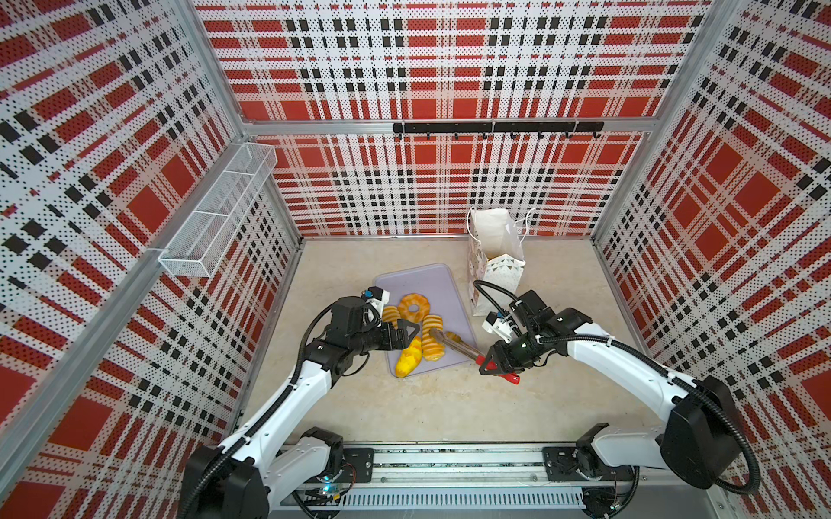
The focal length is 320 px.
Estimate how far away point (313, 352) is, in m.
0.584
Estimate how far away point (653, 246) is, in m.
0.967
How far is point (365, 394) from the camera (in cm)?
86.1
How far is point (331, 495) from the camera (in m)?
0.714
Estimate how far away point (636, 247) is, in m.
1.046
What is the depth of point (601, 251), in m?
1.254
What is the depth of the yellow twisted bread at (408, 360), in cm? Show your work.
Real size ~ 10.3 cm
Endpoints: (395, 373), (421, 346)
Size in the image = sqrt((421 - 395)**2 + (373 - 346)**2) = 37 px
Distance from the camera = focal length * real size / size in the image = 320 * 10.3 / 37 = 89.1 cm
